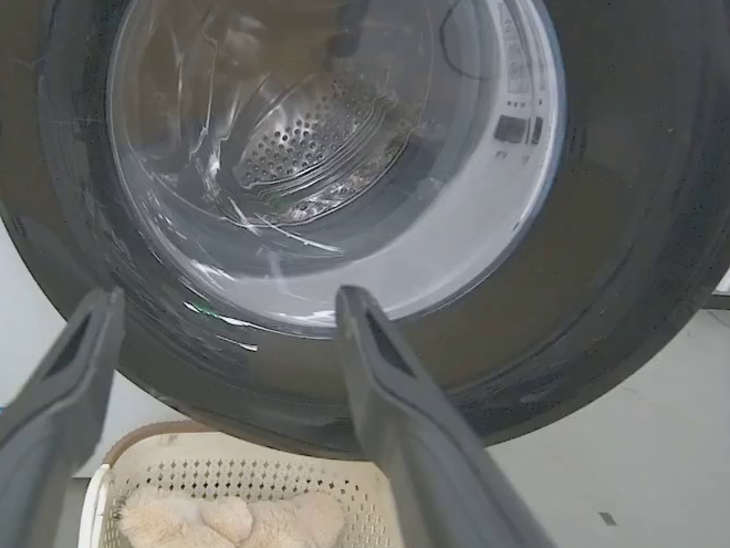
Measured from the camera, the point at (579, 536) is 30.2 inches away.
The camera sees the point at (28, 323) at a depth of 18.0 inches.
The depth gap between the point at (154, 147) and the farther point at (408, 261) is 4.0 inches.
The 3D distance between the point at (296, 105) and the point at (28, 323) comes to 12.8 inches.
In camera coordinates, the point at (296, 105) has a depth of 19.0 inches.
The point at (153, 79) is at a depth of 16.4 inches.
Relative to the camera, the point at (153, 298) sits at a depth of 17.7 inches.
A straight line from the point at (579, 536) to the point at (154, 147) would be 28.2 inches long.
